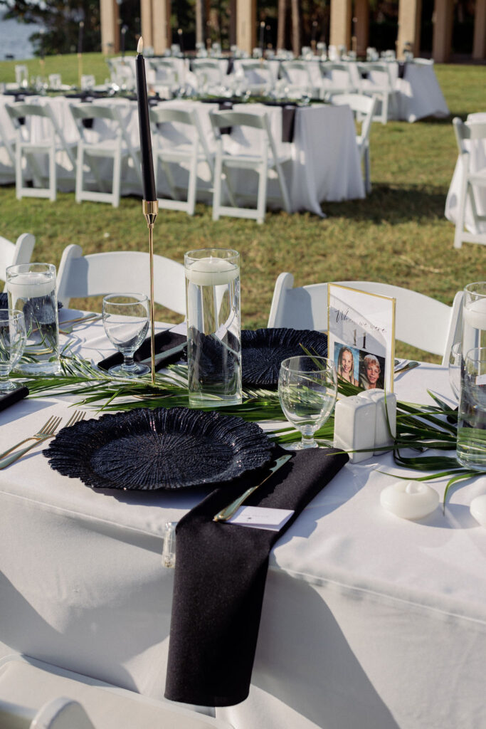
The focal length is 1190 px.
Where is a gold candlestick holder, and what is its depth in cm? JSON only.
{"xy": [151, 220], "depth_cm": 203.6}
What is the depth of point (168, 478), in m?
1.795
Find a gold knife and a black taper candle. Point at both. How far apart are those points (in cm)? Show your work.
Gold knife: pixel (248, 491), depth ≈ 176.1 cm
Black taper candle: pixel (144, 127), depth ≈ 188.5 cm
Gap across the image ≈ 58.5 cm
Depth gap = 188.5 - 176.1 = 12.4 cm
Total distance = sqrt(gap across the image^2 + depth gap^2) = sqrt(58.5^2 + 12.4^2) = 59.8 cm
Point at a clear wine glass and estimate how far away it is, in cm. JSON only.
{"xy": [307, 395], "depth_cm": 185.8}
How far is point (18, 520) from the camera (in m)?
1.831
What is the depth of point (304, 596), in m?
1.632
